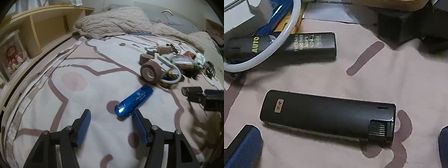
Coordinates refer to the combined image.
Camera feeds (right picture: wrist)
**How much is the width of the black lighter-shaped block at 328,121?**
2.2 cm

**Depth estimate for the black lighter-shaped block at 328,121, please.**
10.8 cm

